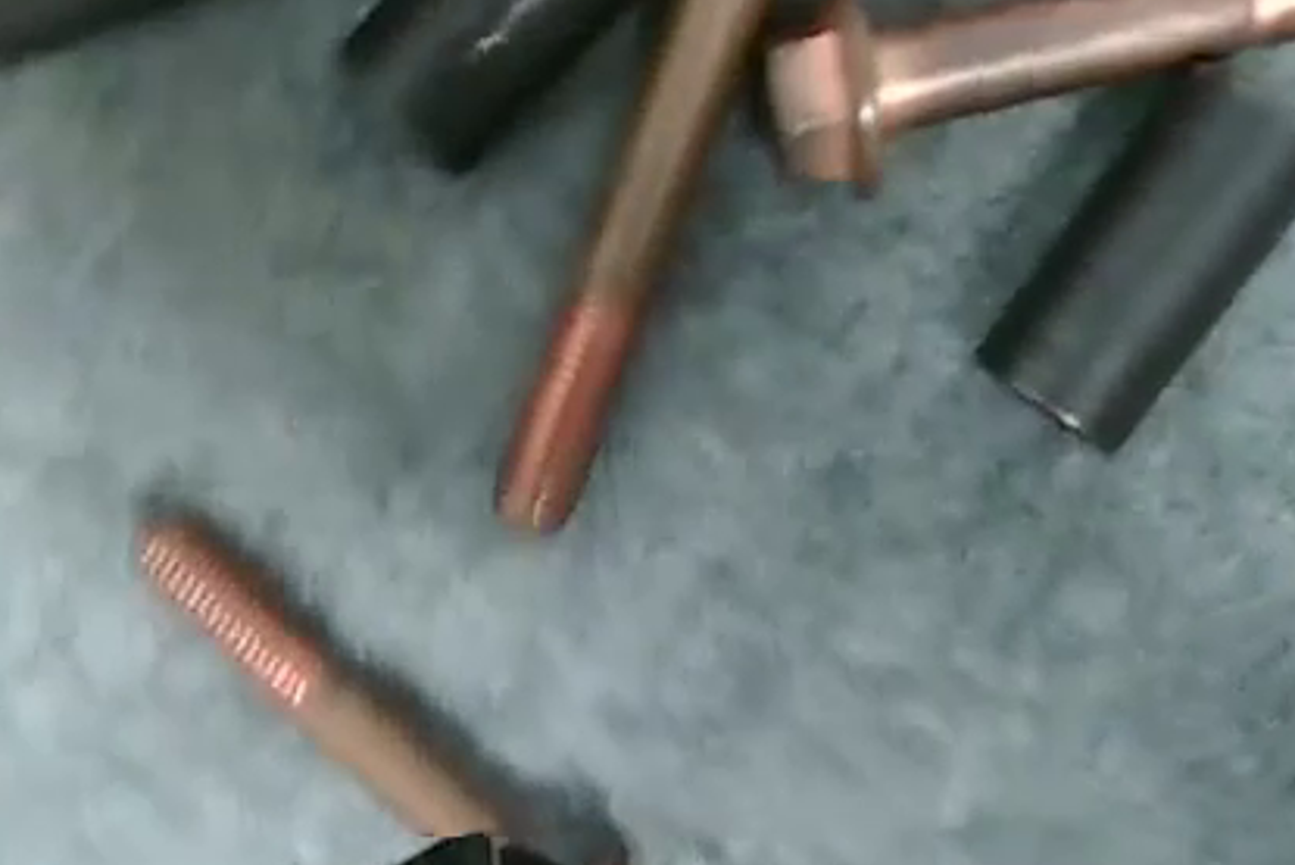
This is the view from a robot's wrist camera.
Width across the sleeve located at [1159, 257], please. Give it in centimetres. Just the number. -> 1.7
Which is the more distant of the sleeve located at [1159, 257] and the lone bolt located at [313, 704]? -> lone bolt
